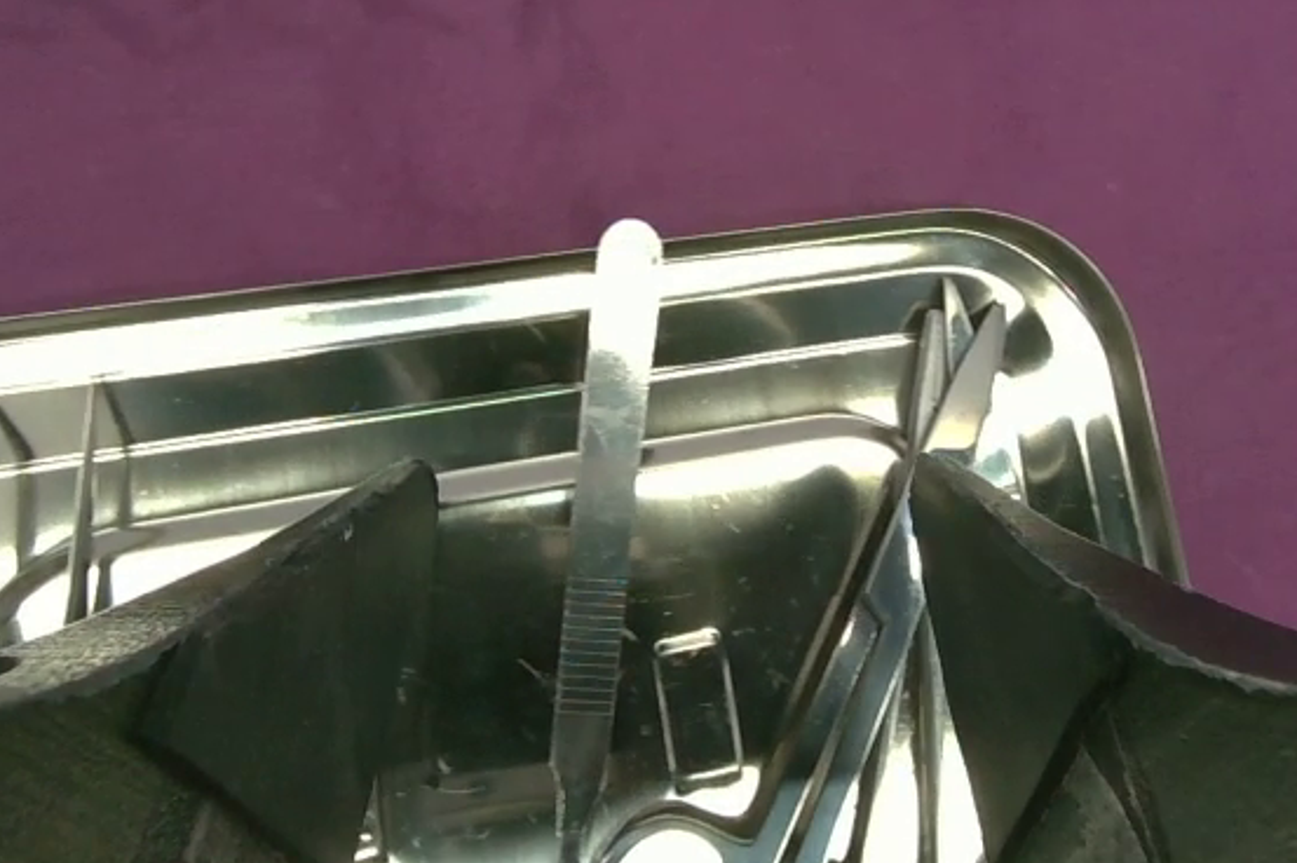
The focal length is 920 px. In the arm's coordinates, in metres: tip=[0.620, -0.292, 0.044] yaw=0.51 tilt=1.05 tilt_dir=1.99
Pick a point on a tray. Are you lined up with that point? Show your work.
Tray: pixel (144, 439)
Going straight down, the gripper lands at: (665, 473)
Error right in the image ≈ -0.087 m
Error up in the image ≈ 0.005 m
Image right, in the arm's axes = (cos(yaw), sin(yaw)) = (cos(0.51), sin(0.51)) = (0.873, 0.488)
Image up, in the arm's axes = (-sin(yaw), cos(yaw)) = (-0.488, 0.873)
Move = error right * image right + error up * image up = -0.087 * (0.873, 0.488) + 0.005 * (-0.488, 0.873) = (-0.078, -0.038) m
Target = tip + move = (0.620, -0.292) + (-0.078, -0.038) = (0.542, -0.330) m
Length of the move = sqrt((-0.078)^2 + (-0.038)^2) = 0.087 m
Lined up (within 0.02 m)? 0.087 >= 0.02, so no
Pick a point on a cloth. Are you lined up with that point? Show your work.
Cloth: pixel (1192, 71)
Going straight down, the gripper lands at: (665, 473)
Error right in the image ≈ 0.114 m
Error up in the image ≈ 0.087 m
Image right, in the arm's axes = (cos(yaw), sin(yaw)) = (cos(0.51), sin(0.51)) = (0.873, 0.488)
Image up, in the arm's axes = (-sin(yaw), cos(yaw)) = (-0.488, 0.873)
Move = error right * image right + error up * image up = 0.114 * (0.873, 0.488) + 0.087 * (-0.488, 0.873) = (0.057, 0.132) m
Target = tip + move = (0.620, -0.292) + (0.057, 0.132) = (0.677, -0.160) m
Length of the move = sqrt(0.057^2 + 0.132^2) = 0.144 m
Lined up (within 0.02 m)? 0.144 >= 0.02, so no
